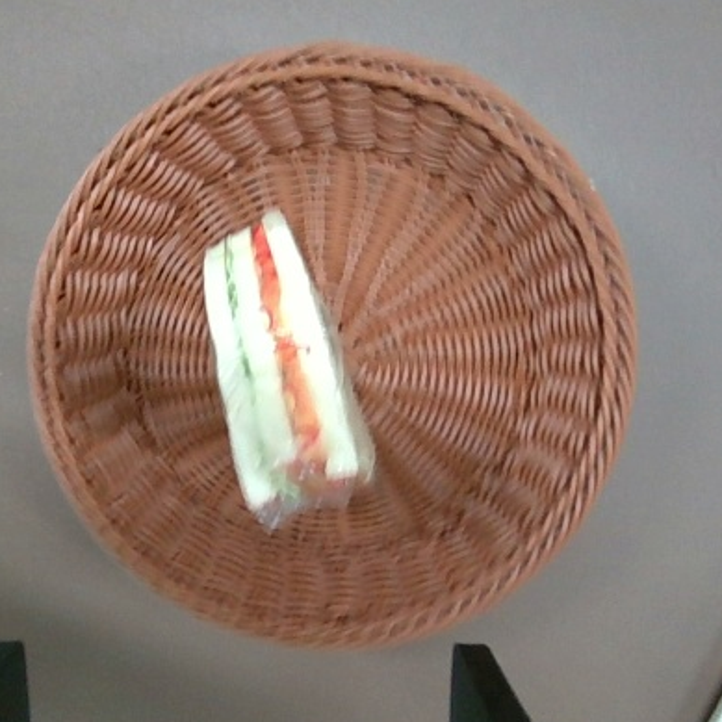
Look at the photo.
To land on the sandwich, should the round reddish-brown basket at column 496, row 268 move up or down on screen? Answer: down
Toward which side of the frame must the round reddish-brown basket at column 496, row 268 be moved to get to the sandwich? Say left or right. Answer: left
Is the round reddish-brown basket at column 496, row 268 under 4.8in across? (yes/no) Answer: No.
